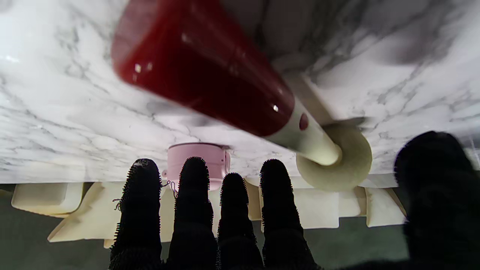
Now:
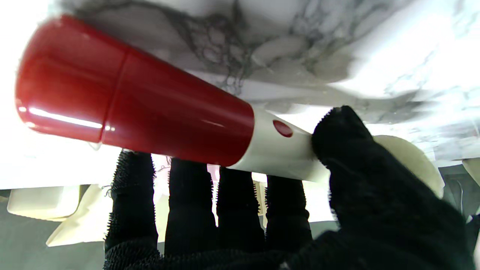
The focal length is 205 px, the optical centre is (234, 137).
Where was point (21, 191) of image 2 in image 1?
[25, 186]
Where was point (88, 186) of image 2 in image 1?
[91, 184]
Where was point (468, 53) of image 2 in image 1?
[447, 71]
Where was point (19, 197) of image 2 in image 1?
[23, 192]
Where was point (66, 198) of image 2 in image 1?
[69, 195]
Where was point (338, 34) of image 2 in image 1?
[337, 53]
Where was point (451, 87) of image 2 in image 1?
[436, 99]
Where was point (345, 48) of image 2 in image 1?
[343, 64]
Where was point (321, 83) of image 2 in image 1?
[322, 92]
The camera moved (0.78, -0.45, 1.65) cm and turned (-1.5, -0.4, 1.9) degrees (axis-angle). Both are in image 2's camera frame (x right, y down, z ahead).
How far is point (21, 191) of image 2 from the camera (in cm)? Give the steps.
Match in image 1: (25, 186)
Lens distortion: too large to triangulate
Estimated depth ≈ 46.2 cm
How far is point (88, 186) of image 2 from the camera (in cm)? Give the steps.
Match in image 1: (91, 184)
Lens distortion: small
Corrected for the turn = (91, 184) rotated by (1.5, 0.4, -1.9) degrees = (95, 183)
Shift in x = 95 - 88 = 7 px, too small to triangulate
Estimated depth ≈ 52.2 cm
